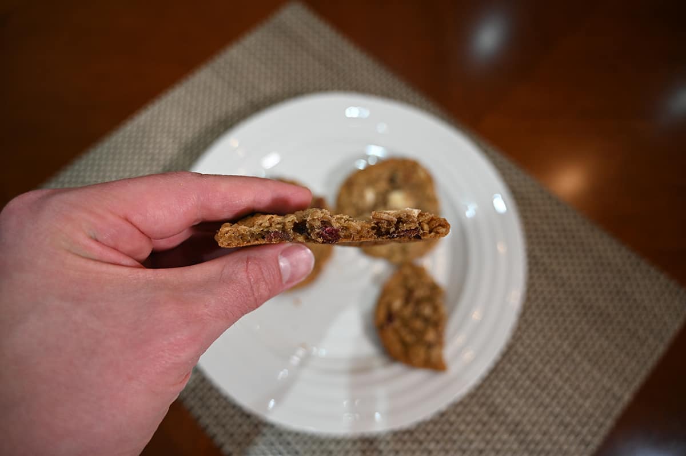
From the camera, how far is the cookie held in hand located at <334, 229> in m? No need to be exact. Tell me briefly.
Somewhere near 0.21 m.
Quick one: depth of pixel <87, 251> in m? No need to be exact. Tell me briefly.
About 0.21 m.
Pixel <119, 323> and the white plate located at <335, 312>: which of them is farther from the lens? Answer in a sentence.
That's the white plate located at <335, 312>.
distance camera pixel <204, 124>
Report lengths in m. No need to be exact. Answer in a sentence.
It's 0.39 m away.
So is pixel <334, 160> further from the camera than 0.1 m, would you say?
yes
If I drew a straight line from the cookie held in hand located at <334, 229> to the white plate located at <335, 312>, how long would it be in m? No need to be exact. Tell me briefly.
About 0.14 m apart.
